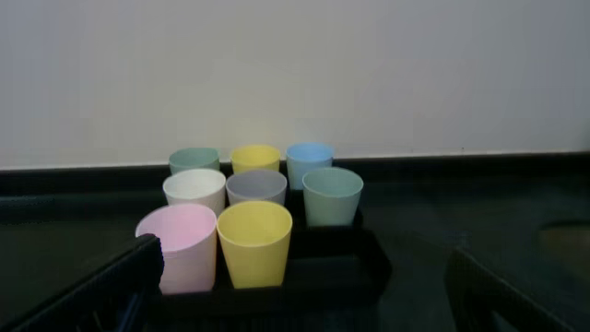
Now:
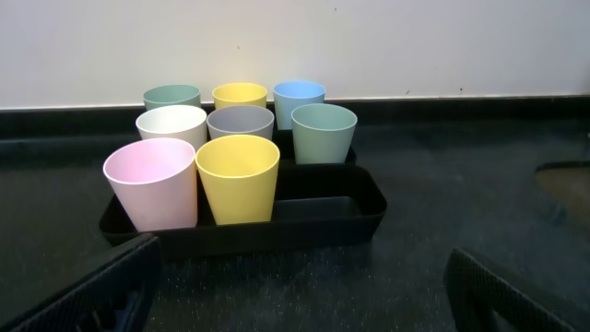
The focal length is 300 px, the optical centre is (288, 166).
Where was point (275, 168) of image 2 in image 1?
[288, 235]
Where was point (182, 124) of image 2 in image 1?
[203, 189]
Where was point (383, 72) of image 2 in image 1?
[387, 134]
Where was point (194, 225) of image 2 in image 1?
[212, 286]
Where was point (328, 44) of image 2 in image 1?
[336, 111]
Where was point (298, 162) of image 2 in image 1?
[308, 224]
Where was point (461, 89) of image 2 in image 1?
[462, 148]
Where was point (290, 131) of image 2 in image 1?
[301, 193]
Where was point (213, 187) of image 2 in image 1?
[232, 253]
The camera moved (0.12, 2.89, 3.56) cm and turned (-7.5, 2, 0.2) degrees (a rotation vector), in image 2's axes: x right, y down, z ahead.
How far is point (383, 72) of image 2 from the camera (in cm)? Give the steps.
Same point in image 1: (387, 134)
Lens distortion: small
Without the rotation = (387, 134) rotated by (7.5, -2, -0.2) degrees = (377, 94)
Shift in y = 94 − 72 = 22 px
Pixels from centre = 94 − 166 = -72 px
Depth = (focal length × move down − pixels from centre × move ahead) / shift = (300 × 2.89 − (-72) × 3.56) / 22 = (867 − (-256.32)) / 22 = 1123.32 / 22 = 51.1 cm
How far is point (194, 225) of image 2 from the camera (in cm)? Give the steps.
Same point in image 1: (212, 286)
Lens distortion: small
Without the rotation = (212, 286) rotated by (7.5, -2, -0.2) degrees = (205, 244)
Shift in y = 244 − 225 = 19 px
Pixels from centre = 244 − 166 = 78 px
Depth = (focal length × move down − pixels from centre × move ahead) / shift = (300 × 2.89 − 78 × 3.56) / 19 = (867 − 277.68) / 19 = 589.32 / 19 = 31.0 cm
